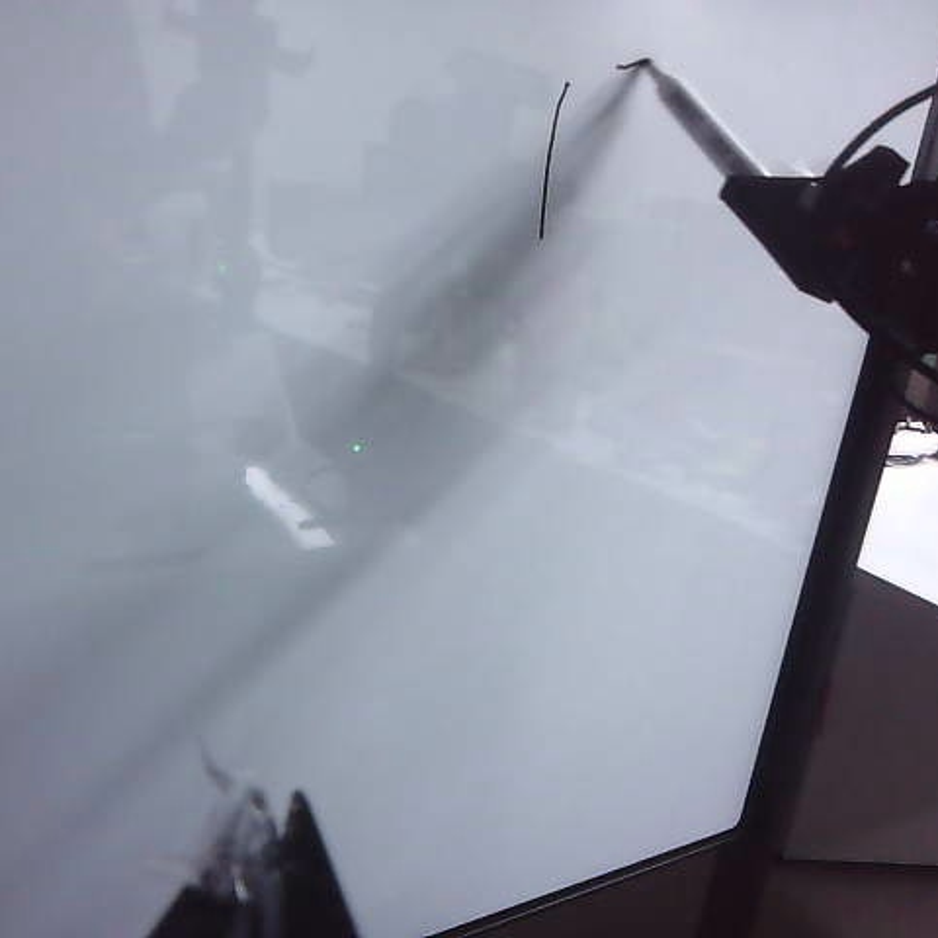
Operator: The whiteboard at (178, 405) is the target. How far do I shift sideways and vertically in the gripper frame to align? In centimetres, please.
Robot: 7.2 cm to the left, 8.2 cm down.
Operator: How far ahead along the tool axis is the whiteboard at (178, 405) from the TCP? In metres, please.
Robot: 0.285 m.
